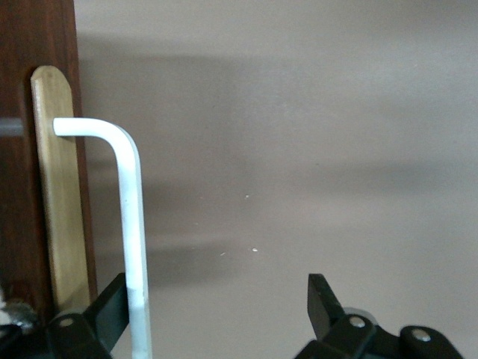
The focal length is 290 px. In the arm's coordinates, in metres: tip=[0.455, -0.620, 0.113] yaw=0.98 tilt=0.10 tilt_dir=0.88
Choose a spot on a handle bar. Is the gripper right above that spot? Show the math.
Handle bar: at (131, 225)
Going straight down, the gripper lands at: (218, 233)
Error right in the image ≈ -0.040 m
Error up in the image ≈ 0.048 m
Image right, in the arm's axes = (cos(yaw), sin(yaw)) = (cos(0.98), sin(0.98)) = (0.557, 0.830)
Image up, in the arm's axes = (-sin(yaw), cos(yaw)) = (-0.830, 0.557)
Move = error right × image right + error up × image up = -0.040 × (0.557, 0.830) + 0.048 × (-0.830, 0.557) = (-0.062, -0.006) m
Goal = tip + move = (0.455, -0.620) + (-0.062, -0.006) = (0.393, -0.626) m
Distance to move = √((-0.062)² + (-0.006)²) = 0.062 m
Lined up (within 0.02 m)? 0.062 ≥ 0.02, so no
